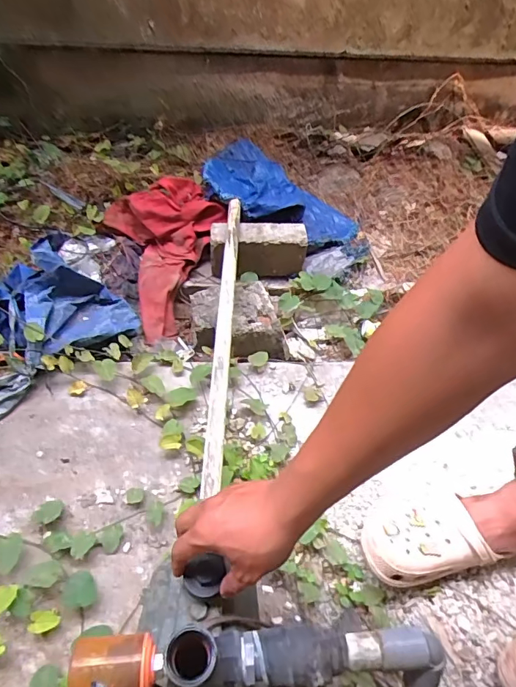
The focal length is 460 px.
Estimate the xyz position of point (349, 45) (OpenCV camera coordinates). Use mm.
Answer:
(237, -767, 1178)

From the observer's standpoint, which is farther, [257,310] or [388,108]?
[388,108]

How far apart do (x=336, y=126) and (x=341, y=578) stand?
118.1 cm

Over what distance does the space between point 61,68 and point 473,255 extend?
1.144 metres

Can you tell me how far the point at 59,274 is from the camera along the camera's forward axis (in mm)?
855

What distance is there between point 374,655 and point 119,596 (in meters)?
0.382

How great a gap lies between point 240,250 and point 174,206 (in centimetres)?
18.6

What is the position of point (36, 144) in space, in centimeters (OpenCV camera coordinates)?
(-56.2, -50.5, 116.1)

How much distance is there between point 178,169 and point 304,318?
0.532 meters

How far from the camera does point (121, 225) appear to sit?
1.028 meters

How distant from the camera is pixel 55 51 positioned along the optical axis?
3.466 feet

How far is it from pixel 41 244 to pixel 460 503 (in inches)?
33.12

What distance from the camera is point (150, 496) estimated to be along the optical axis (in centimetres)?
70.5

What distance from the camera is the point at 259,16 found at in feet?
3.537

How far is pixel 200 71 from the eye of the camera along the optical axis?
1154 millimetres

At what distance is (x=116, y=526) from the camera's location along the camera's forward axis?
686 mm

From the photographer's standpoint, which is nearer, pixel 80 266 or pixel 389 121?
pixel 80 266

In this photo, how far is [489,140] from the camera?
137.1 cm

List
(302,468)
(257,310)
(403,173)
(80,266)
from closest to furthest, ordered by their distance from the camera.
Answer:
(302,468) → (257,310) → (80,266) → (403,173)

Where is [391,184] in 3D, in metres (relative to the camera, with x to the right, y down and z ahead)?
(0.348, -0.415, 1.198)

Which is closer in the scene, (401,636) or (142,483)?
(401,636)

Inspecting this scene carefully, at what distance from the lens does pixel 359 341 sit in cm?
98.3

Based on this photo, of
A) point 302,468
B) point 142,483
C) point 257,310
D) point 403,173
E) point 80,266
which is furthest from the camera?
point 403,173
